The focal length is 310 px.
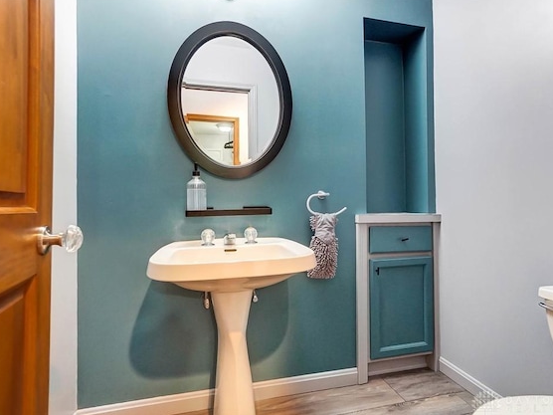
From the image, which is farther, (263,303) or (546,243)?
(263,303)

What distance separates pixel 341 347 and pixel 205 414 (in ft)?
2.52

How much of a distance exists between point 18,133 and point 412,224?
1.80m

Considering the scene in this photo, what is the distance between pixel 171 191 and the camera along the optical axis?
4.88 feet

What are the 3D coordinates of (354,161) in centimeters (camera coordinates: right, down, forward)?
(43, -26, 177)

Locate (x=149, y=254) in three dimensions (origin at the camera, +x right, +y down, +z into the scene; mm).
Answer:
(-603, 221, 1454)

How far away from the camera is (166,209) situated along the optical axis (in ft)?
4.85

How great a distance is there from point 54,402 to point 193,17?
173cm

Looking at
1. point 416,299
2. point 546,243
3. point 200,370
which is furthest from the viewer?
point 416,299

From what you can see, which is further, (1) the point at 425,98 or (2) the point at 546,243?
(1) the point at 425,98

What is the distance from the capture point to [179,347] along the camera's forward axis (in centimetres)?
149

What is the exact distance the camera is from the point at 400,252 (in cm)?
181

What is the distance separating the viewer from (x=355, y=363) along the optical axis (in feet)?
5.71

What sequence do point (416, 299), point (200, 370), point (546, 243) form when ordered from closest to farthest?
point (546, 243), point (200, 370), point (416, 299)

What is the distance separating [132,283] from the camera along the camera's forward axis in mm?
1443

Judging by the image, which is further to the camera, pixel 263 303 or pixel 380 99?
pixel 380 99

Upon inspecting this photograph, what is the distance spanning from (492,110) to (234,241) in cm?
136

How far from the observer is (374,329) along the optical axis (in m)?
1.75

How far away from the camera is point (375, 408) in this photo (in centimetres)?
152

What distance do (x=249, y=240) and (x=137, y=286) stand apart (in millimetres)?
567

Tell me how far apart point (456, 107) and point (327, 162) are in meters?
0.76

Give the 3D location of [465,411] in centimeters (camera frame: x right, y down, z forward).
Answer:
(88, 95, 150)

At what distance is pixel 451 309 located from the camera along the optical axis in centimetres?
178
